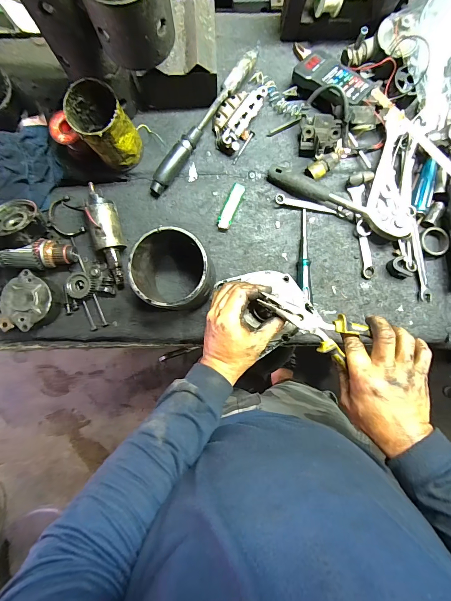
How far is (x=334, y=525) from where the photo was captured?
0.694 ft

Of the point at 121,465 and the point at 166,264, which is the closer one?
the point at 121,465

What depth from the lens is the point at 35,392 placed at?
4.273ft

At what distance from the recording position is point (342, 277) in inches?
19.66

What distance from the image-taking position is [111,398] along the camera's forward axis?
133.0cm

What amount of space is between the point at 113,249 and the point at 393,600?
1.601 ft

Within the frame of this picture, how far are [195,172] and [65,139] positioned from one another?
20.5cm

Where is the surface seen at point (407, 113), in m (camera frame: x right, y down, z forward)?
(0.314, -0.323, 0.509)

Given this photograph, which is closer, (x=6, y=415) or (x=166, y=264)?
(x=166, y=264)

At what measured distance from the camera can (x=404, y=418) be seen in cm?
32.9

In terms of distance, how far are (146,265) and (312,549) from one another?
1.270 ft

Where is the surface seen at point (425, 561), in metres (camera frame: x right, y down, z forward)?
(0.134, 0.175, 0.198)

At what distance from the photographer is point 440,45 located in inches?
17.50

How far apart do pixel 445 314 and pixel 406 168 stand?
25.0cm

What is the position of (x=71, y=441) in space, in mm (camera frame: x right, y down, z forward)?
(-649, 596, 1243)

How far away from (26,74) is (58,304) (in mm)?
404

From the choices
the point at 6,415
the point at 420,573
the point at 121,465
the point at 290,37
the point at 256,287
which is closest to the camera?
the point at 420,573

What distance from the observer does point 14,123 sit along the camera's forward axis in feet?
1.476

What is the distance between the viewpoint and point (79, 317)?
499 millimetres

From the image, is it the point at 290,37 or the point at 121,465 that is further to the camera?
the point at 290,37

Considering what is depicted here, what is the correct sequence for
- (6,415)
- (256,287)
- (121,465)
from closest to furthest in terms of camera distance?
1. (121,465)
2. (256,287)
3. (6,415)

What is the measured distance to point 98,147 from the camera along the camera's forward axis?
16.75 inches

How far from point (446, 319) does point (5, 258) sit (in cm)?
71.3
